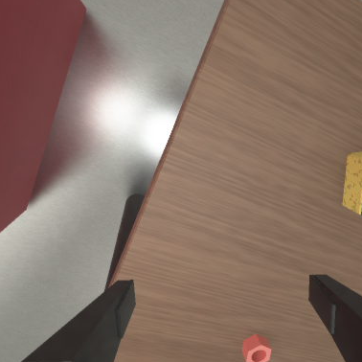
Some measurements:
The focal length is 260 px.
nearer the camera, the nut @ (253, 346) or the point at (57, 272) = nut @ (253, 346)
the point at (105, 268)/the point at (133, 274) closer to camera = point at (133, 274)
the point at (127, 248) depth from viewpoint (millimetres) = 282
